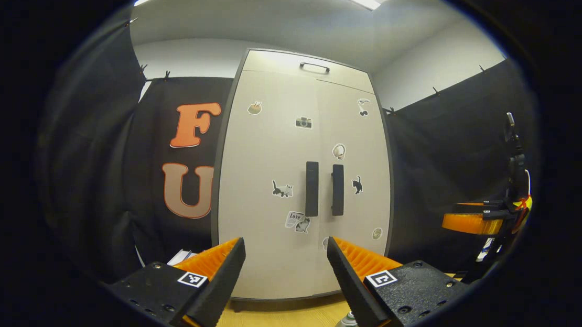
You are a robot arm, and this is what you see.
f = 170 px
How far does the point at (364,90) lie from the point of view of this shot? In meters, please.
0.548
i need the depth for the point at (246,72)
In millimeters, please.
474
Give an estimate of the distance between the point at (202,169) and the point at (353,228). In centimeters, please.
75.8
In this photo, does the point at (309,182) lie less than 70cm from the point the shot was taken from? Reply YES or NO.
YES
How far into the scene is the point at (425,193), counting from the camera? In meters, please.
0.819
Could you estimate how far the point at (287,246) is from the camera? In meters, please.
0.371
